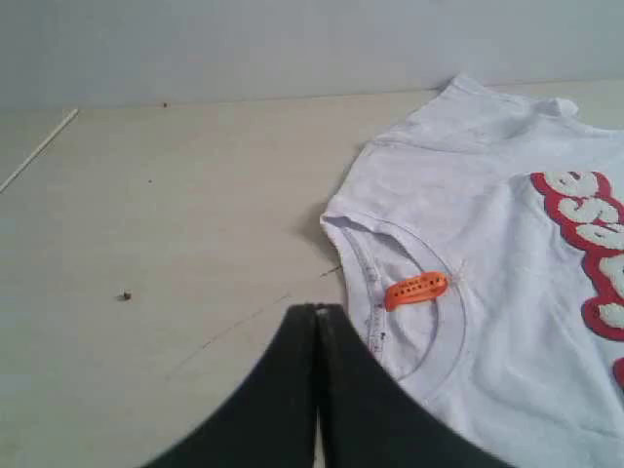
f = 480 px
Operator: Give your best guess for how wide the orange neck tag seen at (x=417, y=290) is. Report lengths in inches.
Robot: About 0.8 inches
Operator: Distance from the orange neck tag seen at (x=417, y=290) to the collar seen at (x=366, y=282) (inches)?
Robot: About 1.6 inches
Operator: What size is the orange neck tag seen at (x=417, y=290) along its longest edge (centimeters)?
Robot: About 5.2 centimeters
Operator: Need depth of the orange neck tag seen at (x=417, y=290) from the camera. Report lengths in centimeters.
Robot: About 35.1 centimeters
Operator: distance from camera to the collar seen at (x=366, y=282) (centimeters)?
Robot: About 37.4 centimeters
